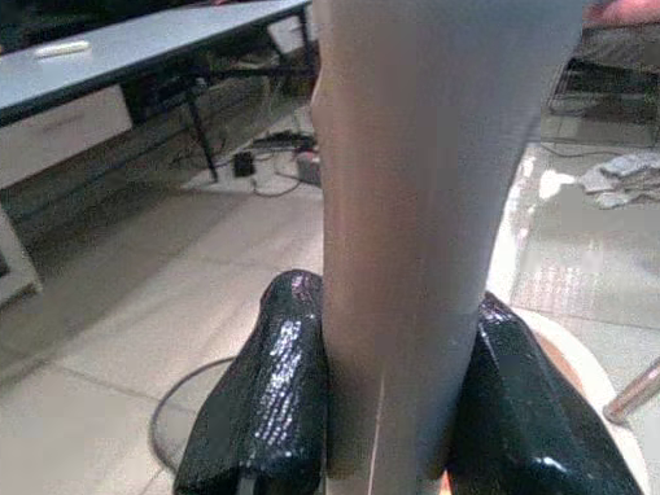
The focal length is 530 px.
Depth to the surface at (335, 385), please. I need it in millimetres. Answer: I'd say 69 mm.
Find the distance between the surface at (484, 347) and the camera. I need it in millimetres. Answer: That's 75 mm.
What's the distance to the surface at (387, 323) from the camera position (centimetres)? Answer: Depth: 6.2 cm.
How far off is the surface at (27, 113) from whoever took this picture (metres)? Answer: Looks like 0.865 m.
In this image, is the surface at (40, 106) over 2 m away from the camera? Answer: Nope
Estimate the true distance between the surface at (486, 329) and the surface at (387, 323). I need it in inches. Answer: About 0.9 in apart.
